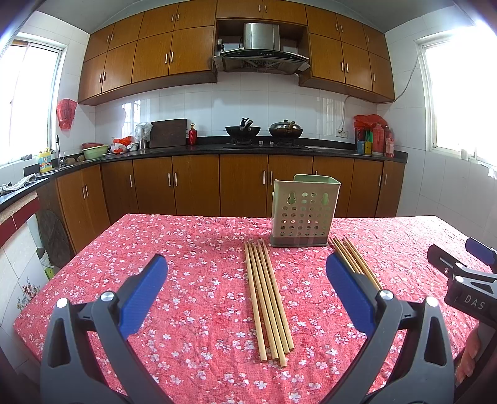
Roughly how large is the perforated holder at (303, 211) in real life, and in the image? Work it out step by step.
Real span ≈ 15.6 cm
Edges: (303, 246), (307, 174)
Span in the image = √((307 - 303)² + (246 - 174)²) = 72 px
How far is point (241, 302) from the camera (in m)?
0.249
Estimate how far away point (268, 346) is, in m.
0.177
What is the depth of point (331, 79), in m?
1.425
